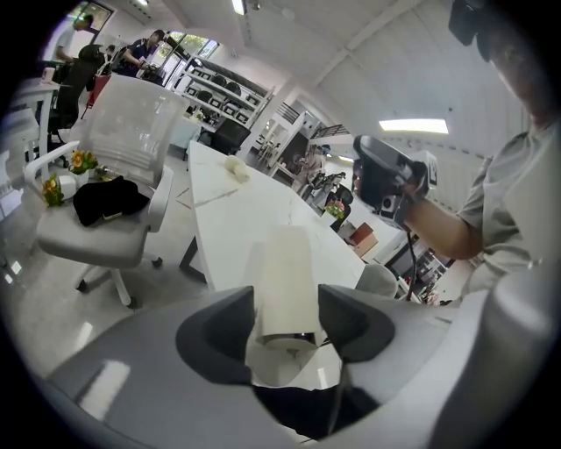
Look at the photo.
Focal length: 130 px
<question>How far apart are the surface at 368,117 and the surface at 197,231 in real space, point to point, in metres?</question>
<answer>3.808</answer>
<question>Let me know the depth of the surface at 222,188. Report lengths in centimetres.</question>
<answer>29.0</answer>
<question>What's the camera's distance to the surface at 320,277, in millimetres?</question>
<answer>263</answer>
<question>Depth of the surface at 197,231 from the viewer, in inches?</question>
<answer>6.3</answer>
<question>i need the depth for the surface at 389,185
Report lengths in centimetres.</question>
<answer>18.8</answer>
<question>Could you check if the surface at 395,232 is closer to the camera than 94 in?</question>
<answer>no</answer>
